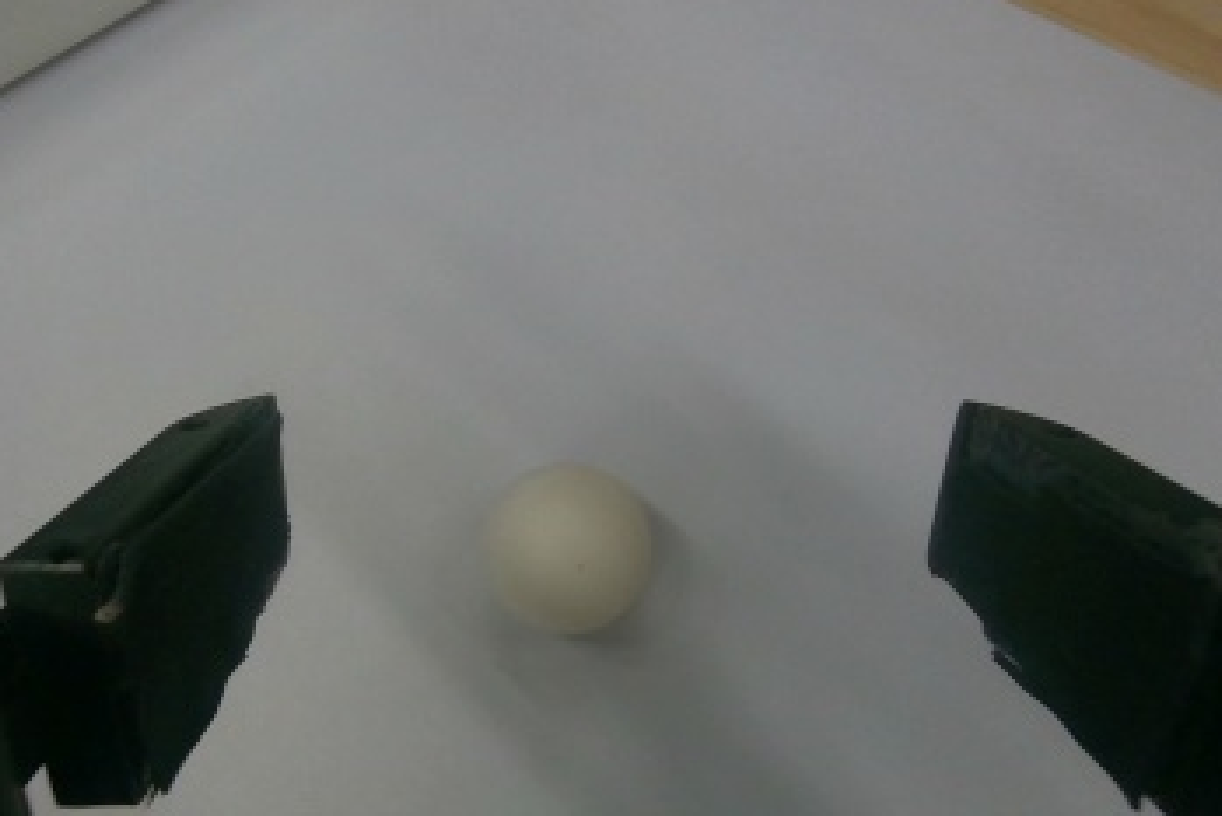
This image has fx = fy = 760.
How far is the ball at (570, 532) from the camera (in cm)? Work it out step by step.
Actual size ≈ 3.9 cm
Edge pixels: (570, 464), (570, 635)
Apparent size = 635 − 464 = 171 px
Distance = focal length × actual size / apparent size = 760 × 3.9 / 171 = 17.3 cm
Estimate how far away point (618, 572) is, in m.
0.169
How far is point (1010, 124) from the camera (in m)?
0.272
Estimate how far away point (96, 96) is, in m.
0.293
